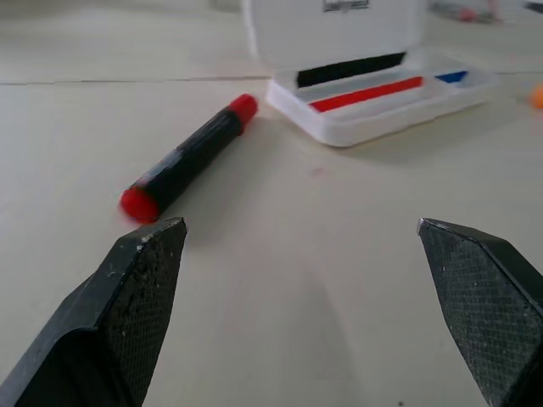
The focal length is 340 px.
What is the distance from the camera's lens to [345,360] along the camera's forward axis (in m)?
0.122

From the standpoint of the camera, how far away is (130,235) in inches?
3.04

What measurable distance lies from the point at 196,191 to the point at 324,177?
0.075 m

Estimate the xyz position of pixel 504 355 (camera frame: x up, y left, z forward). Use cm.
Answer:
(-2.9, -4.5, 6.4)

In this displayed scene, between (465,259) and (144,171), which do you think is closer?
(465,259)

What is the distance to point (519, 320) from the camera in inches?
2.37

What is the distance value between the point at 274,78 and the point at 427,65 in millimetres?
159

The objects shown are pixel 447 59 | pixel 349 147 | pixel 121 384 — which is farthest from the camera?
pixel 447 59

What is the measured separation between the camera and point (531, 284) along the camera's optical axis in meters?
0.062

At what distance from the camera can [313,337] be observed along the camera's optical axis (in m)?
0.128

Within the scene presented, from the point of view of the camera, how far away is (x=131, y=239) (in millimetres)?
74

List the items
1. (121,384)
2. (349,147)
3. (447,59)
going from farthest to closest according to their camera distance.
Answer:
(447,59) → (349,147) → (121,384)

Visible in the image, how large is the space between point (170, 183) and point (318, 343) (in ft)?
0.337

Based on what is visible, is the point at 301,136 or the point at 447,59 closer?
the point at 301,136

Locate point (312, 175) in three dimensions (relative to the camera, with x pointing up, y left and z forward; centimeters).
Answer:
(1.8, -2.5, 20.3)

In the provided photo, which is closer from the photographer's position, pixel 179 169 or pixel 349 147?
pixel 179 169

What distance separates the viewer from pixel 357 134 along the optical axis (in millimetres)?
218

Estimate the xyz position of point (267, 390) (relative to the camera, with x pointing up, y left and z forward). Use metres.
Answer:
(-0.061, 0.001, 0.110)

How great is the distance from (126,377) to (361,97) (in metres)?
0.244

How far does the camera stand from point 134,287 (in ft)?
0.215

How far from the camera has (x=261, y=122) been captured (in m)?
0.246
